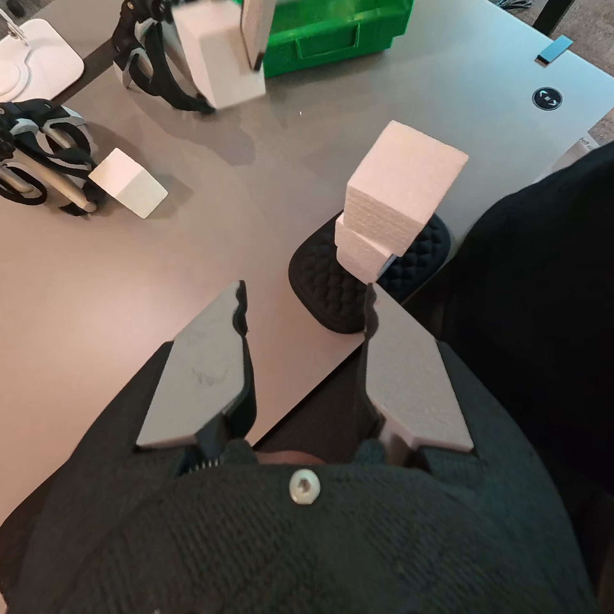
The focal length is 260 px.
larger camera distance point (393, 303) or point (100, 103) ... point (100, 103)
larger camera distance point (563, 374) or point (287, 389) ... point (287, 389)
larger camera distance point (340, 203) or point (597, 455) ... point (340, 203)
point (169, 169) distance to camera ... 35.7 cm
estimated 3D distance, point (169, 169) to point (597, 455) ... 51.4 cm
